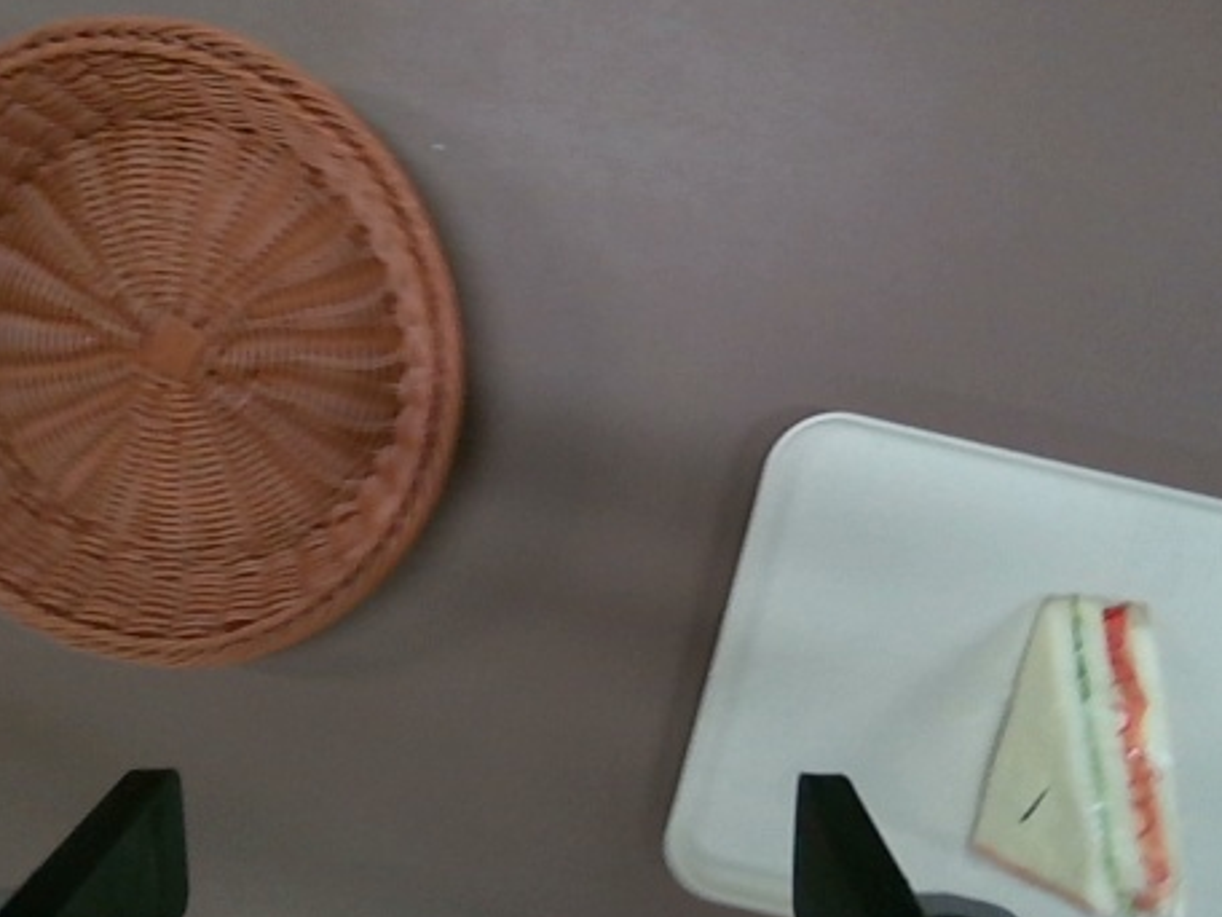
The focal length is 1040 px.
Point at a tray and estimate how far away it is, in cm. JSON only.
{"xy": [904, 551], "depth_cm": 51.1}
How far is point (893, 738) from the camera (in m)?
0.530
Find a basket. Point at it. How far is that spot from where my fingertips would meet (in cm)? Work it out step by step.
Where the fingertips would meet: pixel (498, 784), depth ≈ 16.3 cm
Basket: pixel (154, 328), depth ≈ 50.6 cm
Ahead = object depth − fingertip depth = 50.6 − 16.3 = 34.3 cm
Right of the fingertips ≈ -19.4 cm
Down from the fingertips ≈ -11.2 cm
Total distance = √(ahead² + right² + down²) = √(34.3² + (-19.4)² + (-11.2)²) = 41.0 cm
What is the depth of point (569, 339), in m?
0.506
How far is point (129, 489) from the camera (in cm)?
52.3
